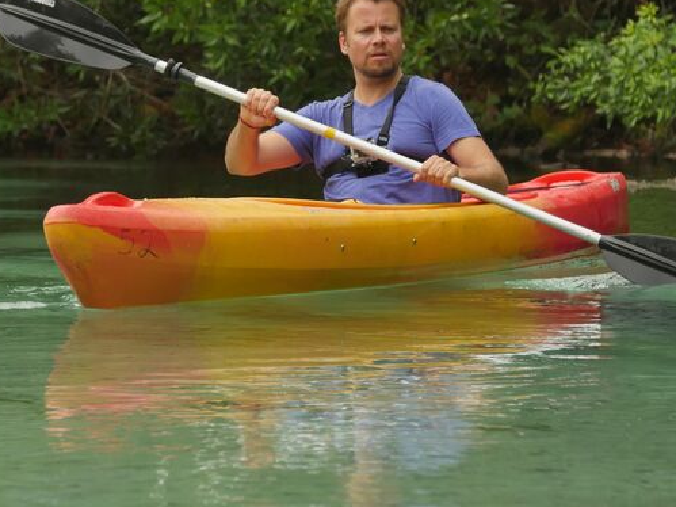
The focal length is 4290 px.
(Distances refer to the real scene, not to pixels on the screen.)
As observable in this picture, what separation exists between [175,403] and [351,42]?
470 centimetres

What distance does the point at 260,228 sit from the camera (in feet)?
42.0

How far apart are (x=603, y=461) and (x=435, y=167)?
18.4 feet

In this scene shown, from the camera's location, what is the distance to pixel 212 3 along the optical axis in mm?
27005

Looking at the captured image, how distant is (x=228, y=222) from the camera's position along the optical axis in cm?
1268

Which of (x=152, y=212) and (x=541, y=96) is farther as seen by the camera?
(x=541, y=96)

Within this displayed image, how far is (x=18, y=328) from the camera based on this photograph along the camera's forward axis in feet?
38.1

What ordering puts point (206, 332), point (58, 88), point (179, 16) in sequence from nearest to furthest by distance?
point (206, 332), point (179, 16), point (58, 88)

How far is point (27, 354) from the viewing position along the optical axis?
34.6 ft

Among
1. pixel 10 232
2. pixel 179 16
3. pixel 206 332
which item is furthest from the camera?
pixel 179 16

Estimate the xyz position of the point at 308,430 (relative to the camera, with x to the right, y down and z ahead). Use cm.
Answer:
(-6, 34, 817)

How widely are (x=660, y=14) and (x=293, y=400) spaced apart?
21814mm

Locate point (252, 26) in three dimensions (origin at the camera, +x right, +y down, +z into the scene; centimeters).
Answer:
(-55, -146, 2763)

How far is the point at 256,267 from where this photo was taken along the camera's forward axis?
1288cm

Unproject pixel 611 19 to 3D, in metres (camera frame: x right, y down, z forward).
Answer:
(1.97, -1.69, 30.91)

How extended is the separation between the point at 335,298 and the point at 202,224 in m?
0.78

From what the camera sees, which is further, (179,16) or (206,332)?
(179,16)

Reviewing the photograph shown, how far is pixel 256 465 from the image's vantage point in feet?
24.4

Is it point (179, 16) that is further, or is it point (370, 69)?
point (179, 16)

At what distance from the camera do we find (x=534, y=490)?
7.03 m

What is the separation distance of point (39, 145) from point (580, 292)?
23580 mm

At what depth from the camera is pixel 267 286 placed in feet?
43.0

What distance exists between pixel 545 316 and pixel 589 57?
14.0m
